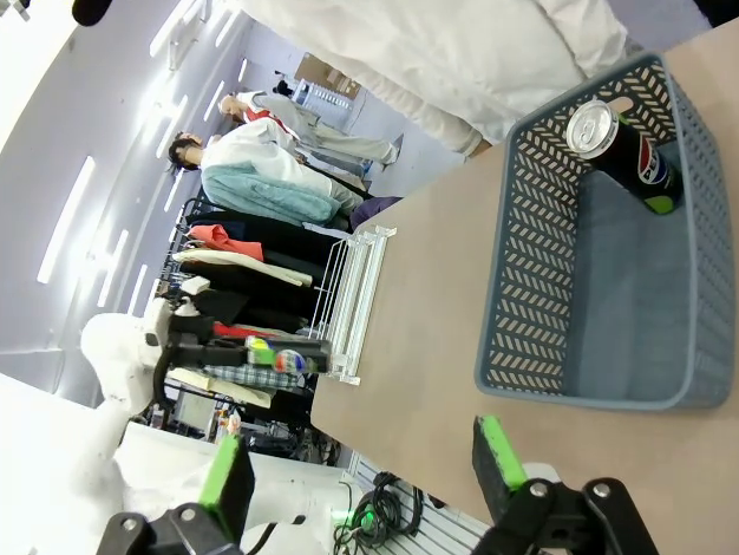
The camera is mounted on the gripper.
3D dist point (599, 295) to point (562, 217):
108 mm.
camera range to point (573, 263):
498 mm.
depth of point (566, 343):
474 mm.
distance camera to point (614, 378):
398 mm.
